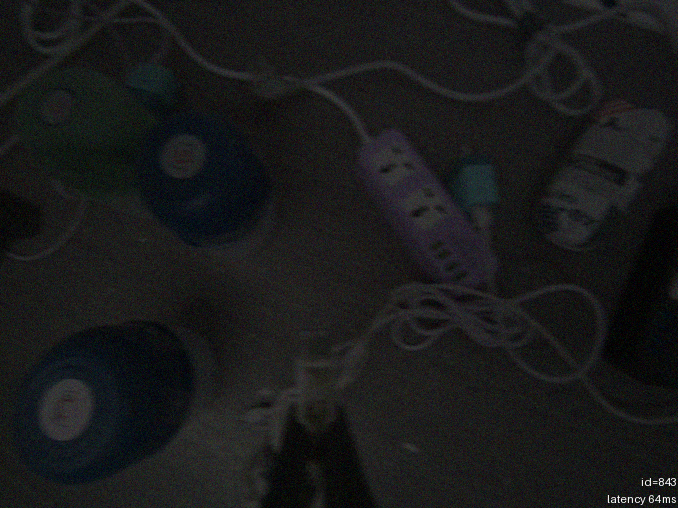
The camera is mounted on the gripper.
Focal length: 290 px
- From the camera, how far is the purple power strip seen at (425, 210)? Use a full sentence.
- The purple power strip seen at (425, 210) has a depth from the camera of 264 mm.
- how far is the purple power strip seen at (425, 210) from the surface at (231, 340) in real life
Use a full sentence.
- Measured in 3D, the distance from the surface at (231, 340) to the purple power strip seen at (425, 210) is 214 mm.
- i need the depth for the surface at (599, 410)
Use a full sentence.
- The surface at (599, 410) lies at roughly 256 mm from the camera.
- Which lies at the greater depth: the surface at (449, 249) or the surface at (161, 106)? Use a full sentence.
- Of the surface at (449, 249) and the surface at (161, 106), the more distant from the viewpoint is the surface at (161, 106).
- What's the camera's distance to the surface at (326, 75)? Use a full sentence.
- The distance between the camera and the surface at (326, 75) comes out to 322 mm.
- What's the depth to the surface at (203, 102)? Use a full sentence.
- The distance between the lens and the surface at (203, 102) is 324 mm.
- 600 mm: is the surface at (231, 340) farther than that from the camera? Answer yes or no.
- No.
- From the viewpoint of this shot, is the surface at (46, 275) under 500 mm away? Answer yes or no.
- Yes.
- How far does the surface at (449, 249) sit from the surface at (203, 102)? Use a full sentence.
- The vector from the surface at (203, 102) to the surface at (449, 249) has a length of 308 mm.
